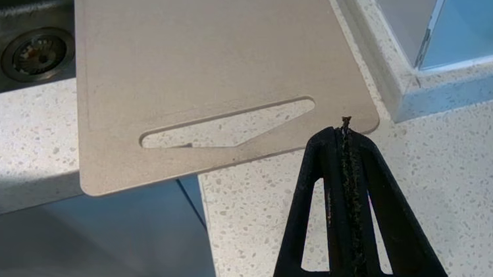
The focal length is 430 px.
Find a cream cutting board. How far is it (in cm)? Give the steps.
Location: (211, 42)
Endpoints: (77, 57), (350, 48)
Apparent span = √((350 - 77)² + (57 - 48)²) = 273 px
Physical span ≈ 25.4 cm
Depth = focal length · physical span / apparent span = 430 · 25.4 / 273 = 40.0 cm
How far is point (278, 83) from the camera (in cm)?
37.1
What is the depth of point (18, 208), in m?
0.36
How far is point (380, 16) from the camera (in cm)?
33.0
